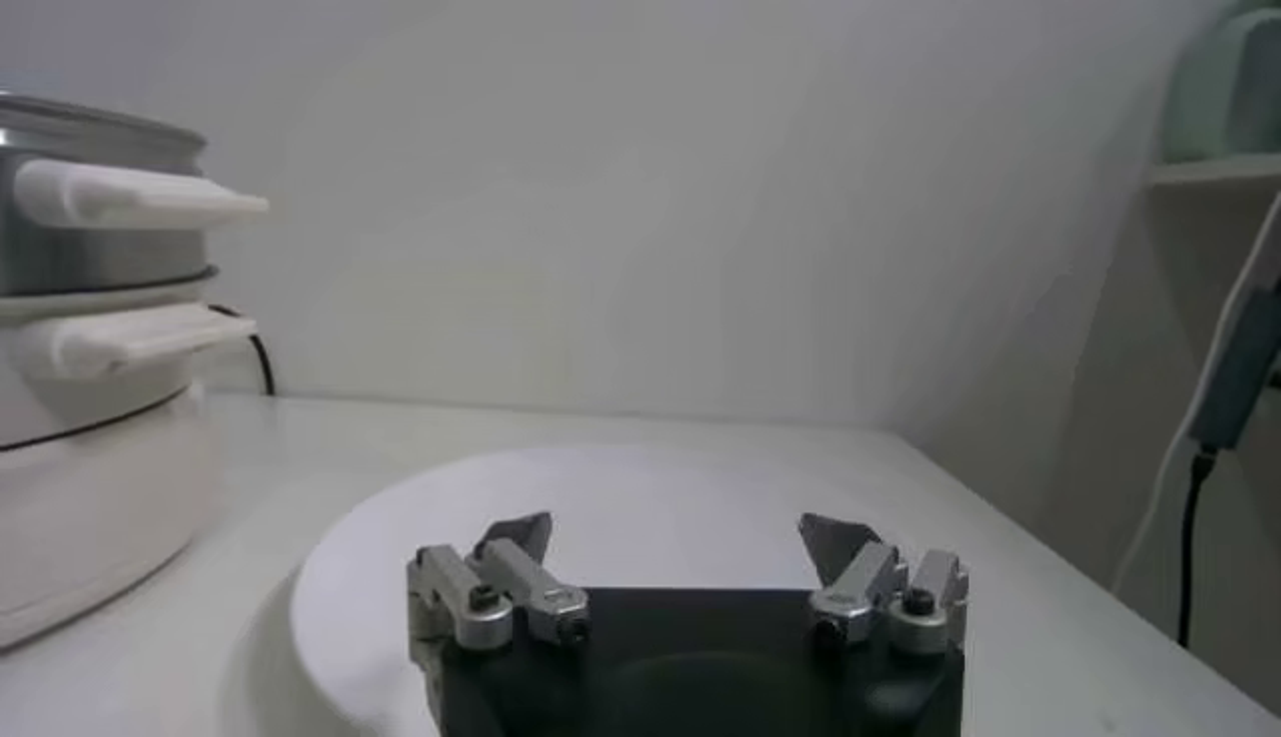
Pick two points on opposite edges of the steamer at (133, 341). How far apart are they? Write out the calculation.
True span: about 21.0 cm
Edges: (133, 119), (133, 581)
Apparent span = 581 - 119 = 462 px
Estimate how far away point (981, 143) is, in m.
0.614
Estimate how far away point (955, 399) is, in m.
0.676
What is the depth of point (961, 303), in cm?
65.1
